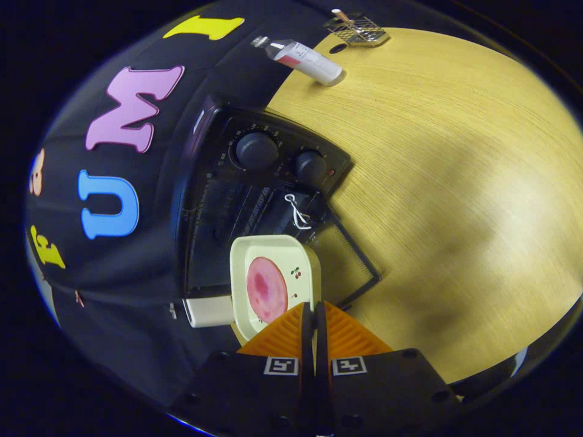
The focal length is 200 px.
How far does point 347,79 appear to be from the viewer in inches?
10.31

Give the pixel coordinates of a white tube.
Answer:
(308, 60)

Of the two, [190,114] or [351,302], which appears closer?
[351,302]

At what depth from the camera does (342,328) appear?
0.097m

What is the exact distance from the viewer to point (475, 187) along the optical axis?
0.131 m

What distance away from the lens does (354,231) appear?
253 mm

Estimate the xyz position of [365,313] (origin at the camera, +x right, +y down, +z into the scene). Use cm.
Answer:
(9.7, 14.9, 22.8)

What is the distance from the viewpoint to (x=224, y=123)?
13.9 cm

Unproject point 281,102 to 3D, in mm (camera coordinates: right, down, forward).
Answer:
(-35, -338, 423)

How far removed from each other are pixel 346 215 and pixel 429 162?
0.137m

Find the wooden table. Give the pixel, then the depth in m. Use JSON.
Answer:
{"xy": [466, 182], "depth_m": 0.140}

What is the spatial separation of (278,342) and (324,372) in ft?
0.118

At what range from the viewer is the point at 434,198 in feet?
0.561

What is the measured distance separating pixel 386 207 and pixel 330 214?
0.227 ft

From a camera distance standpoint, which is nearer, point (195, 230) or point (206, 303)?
point (195, 230)

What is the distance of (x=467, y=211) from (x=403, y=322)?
16.7cm

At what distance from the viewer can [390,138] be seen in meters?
0.212

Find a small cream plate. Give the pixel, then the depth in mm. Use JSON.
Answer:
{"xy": [283, 258], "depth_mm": 179}

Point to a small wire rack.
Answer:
(358, 29)

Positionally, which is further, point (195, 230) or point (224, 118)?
point (195, 230)

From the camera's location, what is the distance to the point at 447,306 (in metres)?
0.143

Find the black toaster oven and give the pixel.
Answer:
[235, 200]
